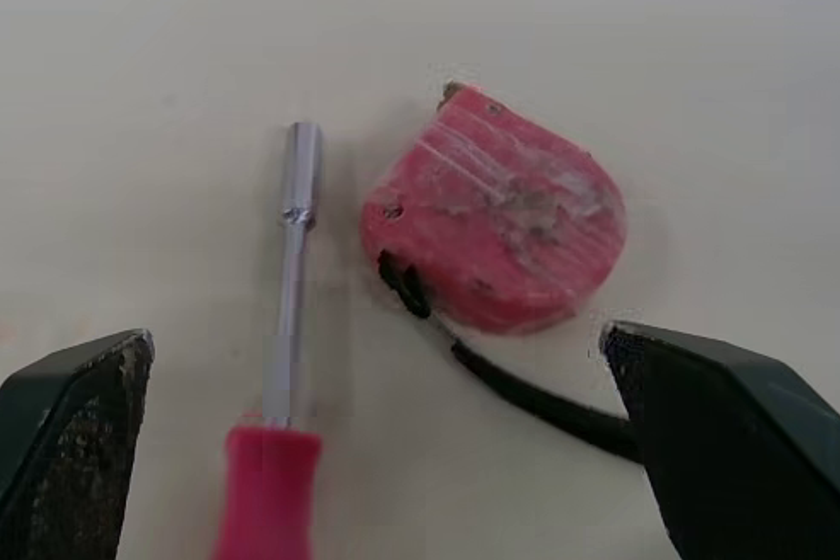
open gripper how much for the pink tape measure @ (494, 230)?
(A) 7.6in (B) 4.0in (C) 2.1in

(C)

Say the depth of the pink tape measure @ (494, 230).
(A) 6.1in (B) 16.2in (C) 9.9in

(A)

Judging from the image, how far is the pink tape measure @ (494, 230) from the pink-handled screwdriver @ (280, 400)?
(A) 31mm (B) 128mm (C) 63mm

(C)

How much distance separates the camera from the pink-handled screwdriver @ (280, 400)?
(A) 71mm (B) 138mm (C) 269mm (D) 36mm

(B)

